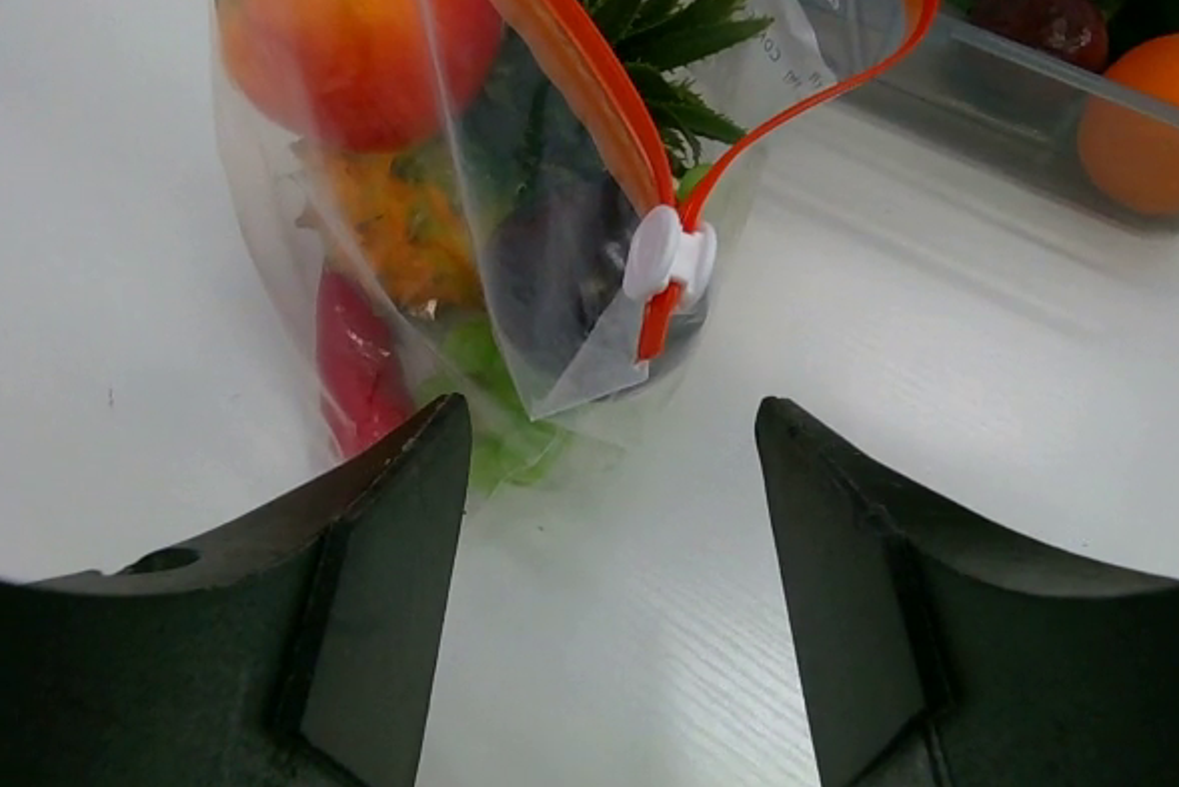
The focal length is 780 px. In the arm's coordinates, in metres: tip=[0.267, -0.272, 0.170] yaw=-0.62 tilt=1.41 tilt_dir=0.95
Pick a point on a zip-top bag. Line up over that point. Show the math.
Zip-top bag: at (551, 25)
Going straight down, the gripper lands at: (620, 599)
Offset right in the picture ≈ -0.013 m
Offset up in the picture ≈ 0.047 m
Picture right, in the arm's axes = (cos(yaw), sin(yaw)) = (cos(-0.62), sin(-0.62)) = (0.814, -0.581)
Picture up, in the arm's axes = (-sin(yaw), cos(yaw)) = (0.581, 0.814)
Move = offset right × picture right + offset up × picture up = -0.013 × (0.814, -0.581) + 0.047 × (0.581, 0.814) = (0.017, 0.046) m
Target = tip + move = (0.267, -0.272) + (0.017, 0.046) = (0.284, -0.226) m
Distance to move = √(0.017² + 0.046²) = 0.049 m
Lined up before the move (within 0.02 m)? 0.049 ≥ 0.02, so no
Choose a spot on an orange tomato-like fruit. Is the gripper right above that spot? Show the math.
Orange tomato-like fruit: at (1163, 173)
Going straight down, the gripper lands at: (620, 599)
Offset right in the picture ≈ 0.222 m
Offset up in the picture ≈ 0.159 m
Picture right, in the arm's axes = (cos(yaw), sin(yaw)) = (cos(-0.62), sin(-0.62)) = (0.814, -0.581)
Picture up, in the arm's axes = (-sin(yaw), cos(yaw)) = (0.581, 0.814)
Move = offset right × picture right + offset up × picture up = 0.222 × (0.814, -0.581) + 0.159 × (0.581, 0.814) = (0.273, 0.000) m
Target = tip + move = (0.267, -0.272) + (0.273, 0.000) = (0.540, -0.272) m
Distance to move = √(0.273² + 0.000²) = 0.273 m
Lined up (within 0.02 m)? 0.273 ≥ 0.02, so no
